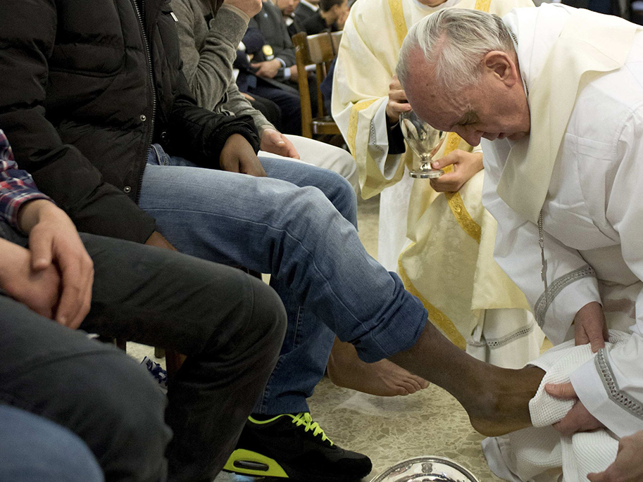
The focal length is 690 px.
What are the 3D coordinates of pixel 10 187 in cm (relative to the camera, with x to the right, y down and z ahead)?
(-53, -9, 117)

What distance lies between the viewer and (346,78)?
2.56 meters

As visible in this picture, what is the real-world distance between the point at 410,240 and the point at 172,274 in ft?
4.57

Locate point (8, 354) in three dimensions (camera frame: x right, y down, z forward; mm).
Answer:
(-375, 136, 827)

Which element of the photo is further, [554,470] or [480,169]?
[480,169]

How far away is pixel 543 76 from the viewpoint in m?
1.39

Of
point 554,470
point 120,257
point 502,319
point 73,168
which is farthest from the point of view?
point 502,319

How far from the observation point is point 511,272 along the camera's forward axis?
67.0 inches

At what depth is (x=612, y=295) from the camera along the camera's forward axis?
159cm

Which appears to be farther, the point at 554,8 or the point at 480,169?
the point at 480,169

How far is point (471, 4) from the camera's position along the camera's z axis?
2.34m

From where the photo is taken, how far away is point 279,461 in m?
1.63

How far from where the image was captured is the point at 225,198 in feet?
4.84

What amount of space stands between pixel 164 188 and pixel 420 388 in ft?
2.99

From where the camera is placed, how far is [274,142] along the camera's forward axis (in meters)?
2.21

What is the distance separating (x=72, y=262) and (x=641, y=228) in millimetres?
1010

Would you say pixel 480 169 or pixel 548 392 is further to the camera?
pixel 480 169

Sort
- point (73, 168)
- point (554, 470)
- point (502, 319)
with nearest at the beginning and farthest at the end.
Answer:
1. point (73, 168)
2. point (554, 470)
3. point (502, 319)

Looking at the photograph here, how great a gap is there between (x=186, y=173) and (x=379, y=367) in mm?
775

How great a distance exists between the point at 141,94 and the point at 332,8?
15.7 ft

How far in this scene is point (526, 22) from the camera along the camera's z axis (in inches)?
57.3

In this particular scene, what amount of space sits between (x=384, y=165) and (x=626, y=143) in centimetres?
111

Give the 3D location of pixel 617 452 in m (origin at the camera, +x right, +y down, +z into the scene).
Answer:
(0.54, 0.38, 1.26)
